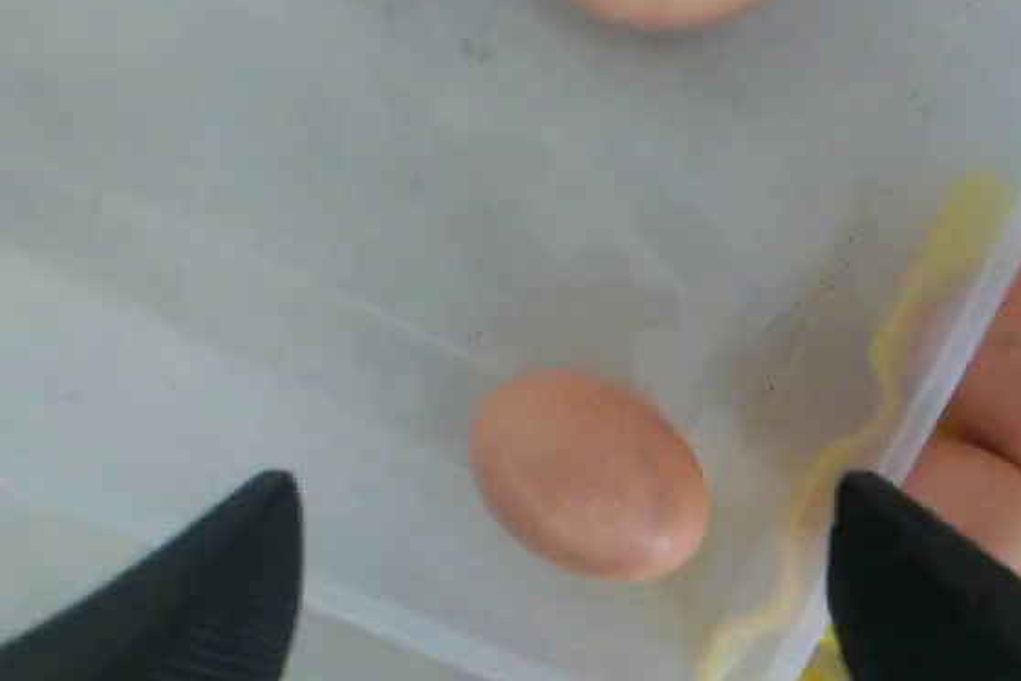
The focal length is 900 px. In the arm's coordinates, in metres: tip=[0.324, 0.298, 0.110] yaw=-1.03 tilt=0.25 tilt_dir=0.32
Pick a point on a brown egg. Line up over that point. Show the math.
Brown egg: pixel (588, 476)
Where the gripper would land: (552, 387)
Gap right in the image ≈ 0.008 m
Gap up in the image ≈ -0.016 m
Image right, in the arm's axes = (cos(yaw), sin(yaw)) = (cos(-1.03), sin(-1.03)) = (0.515, -0.857)
Image up, in the arm's axes = (-sin(yaw), cos(yaw)) = (0.857, 0.515)
Move = gap right × image right + gap up × image up = 0.008 × (0.515, -0.857) + (-0.016) × (0.857, 0.515) = (-0.010, -0.015) m
Goal = tip + move = (0.324, 0.298) + (-0.010, -0.015) = (0.314, 0.283) m
Length of the move = √((-0.010)² + (-0.015)²) = 0.018 m
Already lined up (within 0.02 m)? 0.018 < 0.02, so yes
